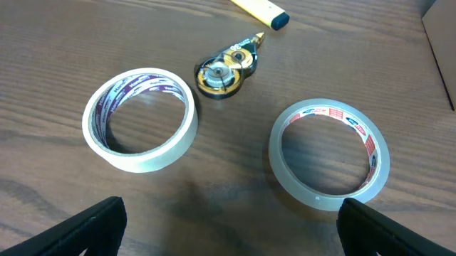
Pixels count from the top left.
Q1. Is the pointing axis of your fingers within 2 inches of the yellow highlighter?
(1) No
(2) Yes
A1. (1) No

Q2. From where the fingers are now, what move reaches the black-and-gold correction-tape dispenser seen at (222,70)? Give all three directions.
(1) left 0 inches, up 1 inch and forward 6 inches
(2) left 0 inches, down 1 inch and forward 6 inches
A2. (1) left 0 inches, up 1 inch and forward 6 inches

Q3. In the gripper's camera frame: up or down to point at the white tape roll seen at (147,79)?
(1) up
(2) down
A3. (1) up

Q4. The red label seen at (369,142) is on the left or the right of the end effector?
(1) left
(2) right
A4. (2) right

Q5. Is it a move to the right to line the TCP up with the white tape roll seen at (147,79)?
(1) No
(2) Yes
A5. (1) No

Q6. Does the TCP fall short of the white tape roll seen at (147,79) after 8 inches along its heading?
(1) No
(2) Yes
A6. (1) No

